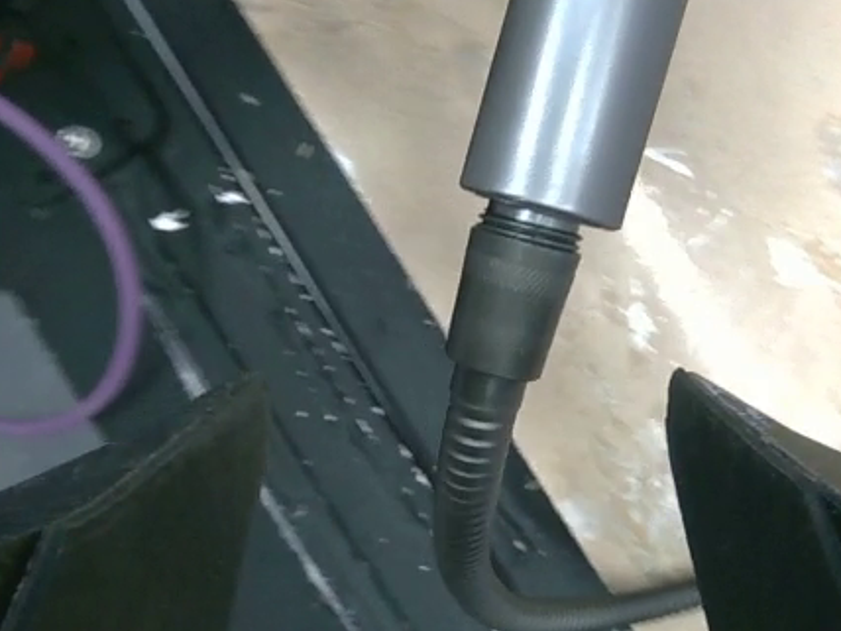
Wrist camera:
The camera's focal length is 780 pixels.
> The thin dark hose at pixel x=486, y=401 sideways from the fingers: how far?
0.4 cm right.
